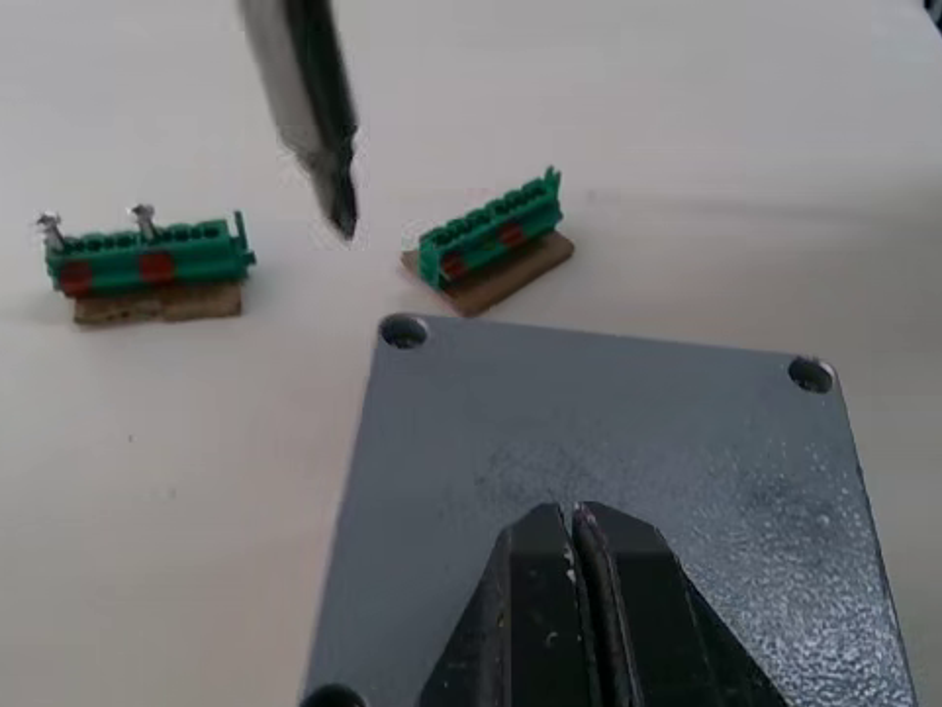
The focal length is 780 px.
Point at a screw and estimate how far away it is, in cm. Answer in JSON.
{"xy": [49, 224], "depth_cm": 18.6}
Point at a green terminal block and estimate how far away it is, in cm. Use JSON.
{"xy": [463, 245], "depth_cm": 20.5}
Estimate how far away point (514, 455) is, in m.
0.118
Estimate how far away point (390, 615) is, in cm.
10.0
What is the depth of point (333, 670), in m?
0.095
